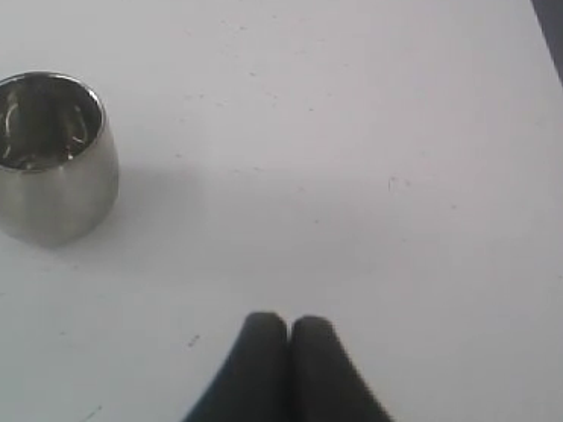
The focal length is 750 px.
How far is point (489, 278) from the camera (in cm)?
43.6
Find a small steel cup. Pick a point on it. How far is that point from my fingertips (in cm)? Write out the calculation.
Where the fingertips would meet: pixel (286, 375), depth ≈ 12.0 cm
Small steel cup: pixel (37, 128), depth ≈ 41.5 cm
Ahead = object depth - fingertip depth = 41.5 - 12.0 = 29.5 cm
Right of the fingertips ≈ -13.9 cm
Down from the fingertips ≈ -5.9 cm
Total distance = √(ahead² + right² + down²) = √(29.5² + (-13.9)² + (-5.9)²) = 33.1 cm
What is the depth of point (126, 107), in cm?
49.0
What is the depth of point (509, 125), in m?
0.515
